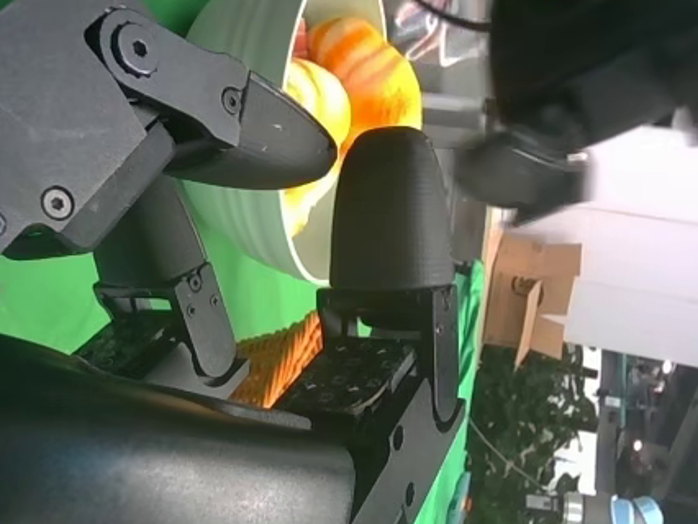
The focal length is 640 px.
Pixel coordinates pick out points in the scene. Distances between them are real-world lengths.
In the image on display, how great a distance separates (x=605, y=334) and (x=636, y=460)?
2.838m

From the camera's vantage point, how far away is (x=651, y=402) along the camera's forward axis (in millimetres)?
4740

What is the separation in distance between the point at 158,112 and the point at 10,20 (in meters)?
0.029

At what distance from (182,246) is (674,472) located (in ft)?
18.126

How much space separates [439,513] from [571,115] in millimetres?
1255

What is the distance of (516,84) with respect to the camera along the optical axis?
0.804 feet

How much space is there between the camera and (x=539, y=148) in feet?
0.750

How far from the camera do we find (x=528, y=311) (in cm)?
225.9

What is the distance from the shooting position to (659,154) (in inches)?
85.78

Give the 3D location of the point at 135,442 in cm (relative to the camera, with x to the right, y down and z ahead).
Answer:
(-2.5, 2.1, 7.3)

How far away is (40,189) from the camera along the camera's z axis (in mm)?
95

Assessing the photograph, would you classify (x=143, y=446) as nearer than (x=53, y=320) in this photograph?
Yes

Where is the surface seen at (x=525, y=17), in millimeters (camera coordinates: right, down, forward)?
(67, -93, 246)

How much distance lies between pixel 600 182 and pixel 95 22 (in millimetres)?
2407

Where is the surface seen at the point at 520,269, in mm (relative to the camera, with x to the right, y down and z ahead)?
(633, 29, 2345)

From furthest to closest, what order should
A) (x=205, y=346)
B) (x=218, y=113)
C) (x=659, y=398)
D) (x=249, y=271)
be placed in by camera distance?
(x=659, y=398)
(x=249, y=271)
(x=205, y=346)
(x=218, y=113)

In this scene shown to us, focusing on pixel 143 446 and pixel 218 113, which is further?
pixel 218 113

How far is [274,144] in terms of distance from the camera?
14.6 centimetres

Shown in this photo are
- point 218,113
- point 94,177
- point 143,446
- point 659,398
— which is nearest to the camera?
point 143,446

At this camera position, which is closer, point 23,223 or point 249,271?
point 23,223

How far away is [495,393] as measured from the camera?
152.00 inches

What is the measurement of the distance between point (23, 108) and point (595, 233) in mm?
2516

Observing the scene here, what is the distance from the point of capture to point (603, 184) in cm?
230.1
